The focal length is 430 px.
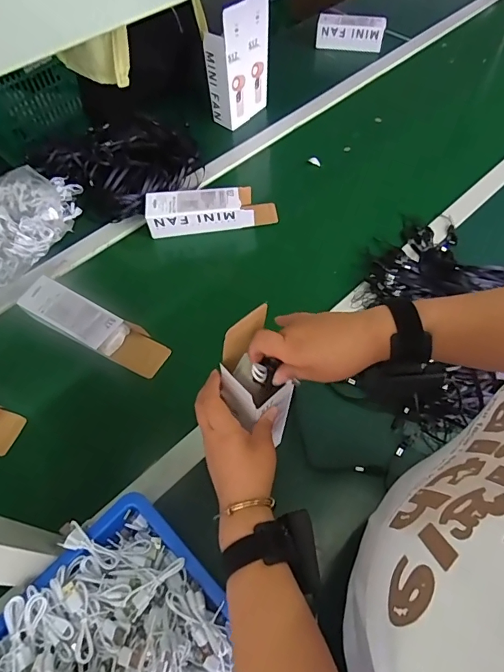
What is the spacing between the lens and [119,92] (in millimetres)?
968

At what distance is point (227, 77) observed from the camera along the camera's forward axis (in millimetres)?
917

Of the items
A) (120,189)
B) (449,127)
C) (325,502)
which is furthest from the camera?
(449,127)

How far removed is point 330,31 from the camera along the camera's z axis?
116.3 cm

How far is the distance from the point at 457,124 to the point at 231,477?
133.4cm

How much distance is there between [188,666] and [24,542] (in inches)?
7.90

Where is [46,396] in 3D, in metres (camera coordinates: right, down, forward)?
(-0.423, 0.123, 0.897)

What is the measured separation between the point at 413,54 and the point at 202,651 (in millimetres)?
1396

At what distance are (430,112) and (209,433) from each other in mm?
1254

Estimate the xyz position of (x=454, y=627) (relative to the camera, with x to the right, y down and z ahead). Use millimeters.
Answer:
(81, 116, 174)

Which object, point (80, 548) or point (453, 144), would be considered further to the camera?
point (453, 144)

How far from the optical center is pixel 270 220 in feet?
2.811

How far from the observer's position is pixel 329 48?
119.3cm

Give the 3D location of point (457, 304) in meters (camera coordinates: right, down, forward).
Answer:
(0.186, -0.029, 0.386)

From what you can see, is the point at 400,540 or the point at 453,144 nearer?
the point at 400,540

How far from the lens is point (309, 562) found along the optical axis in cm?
40.8

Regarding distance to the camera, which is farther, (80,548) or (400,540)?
(80,548)

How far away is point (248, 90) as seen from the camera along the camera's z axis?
0.978 m

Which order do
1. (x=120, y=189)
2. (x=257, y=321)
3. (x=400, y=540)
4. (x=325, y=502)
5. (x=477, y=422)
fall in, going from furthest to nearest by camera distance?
(x=120, y=189), (x=325, y=502), (x=257, y=321), (x=477, y=422), (x=400, y=540)

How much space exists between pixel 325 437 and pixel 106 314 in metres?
0.381

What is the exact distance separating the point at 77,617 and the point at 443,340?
0.446 meters

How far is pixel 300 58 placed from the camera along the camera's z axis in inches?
48.85

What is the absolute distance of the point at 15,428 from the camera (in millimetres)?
657
